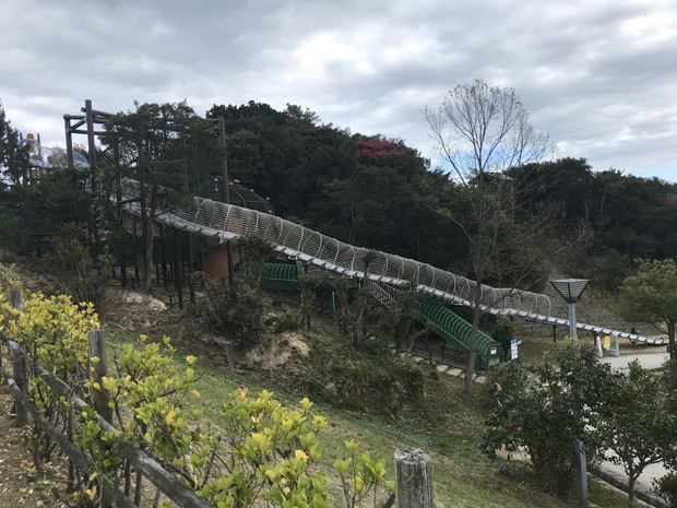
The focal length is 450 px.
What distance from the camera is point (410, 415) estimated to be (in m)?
11.1

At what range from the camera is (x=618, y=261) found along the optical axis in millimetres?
31562

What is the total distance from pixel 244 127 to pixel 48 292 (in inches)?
992

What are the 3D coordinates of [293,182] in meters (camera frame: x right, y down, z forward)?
(-3.26, -5.10, 32.06)

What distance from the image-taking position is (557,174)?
34938 mm

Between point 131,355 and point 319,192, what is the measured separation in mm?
29933

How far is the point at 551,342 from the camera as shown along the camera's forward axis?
2452 centimetres

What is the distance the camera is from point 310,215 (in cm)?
3092

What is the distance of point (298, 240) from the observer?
1875cm

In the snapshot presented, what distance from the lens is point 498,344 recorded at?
685 inches

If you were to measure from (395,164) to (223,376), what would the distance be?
23182mm

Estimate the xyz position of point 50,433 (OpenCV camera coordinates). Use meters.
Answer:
(-2.17, 1.35, 3.37)

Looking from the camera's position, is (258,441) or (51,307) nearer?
(258,441)

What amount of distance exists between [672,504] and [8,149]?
31.2 metres

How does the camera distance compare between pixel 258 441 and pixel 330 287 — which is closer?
pixel 258 441

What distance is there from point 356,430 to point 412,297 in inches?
261

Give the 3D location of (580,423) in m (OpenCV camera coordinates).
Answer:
(3.92, 2.74, 7.23)

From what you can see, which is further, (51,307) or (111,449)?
(51,307)

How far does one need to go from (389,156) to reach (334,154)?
392cm

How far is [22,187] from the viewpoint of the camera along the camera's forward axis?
20719mm

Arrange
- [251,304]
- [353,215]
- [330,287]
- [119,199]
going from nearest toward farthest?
1. [251,304]
2. [119,199]
3. [330,287]
4. [353,215]

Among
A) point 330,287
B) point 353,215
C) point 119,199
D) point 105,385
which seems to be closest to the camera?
point 105,385

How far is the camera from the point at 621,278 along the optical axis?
31078 millimetres
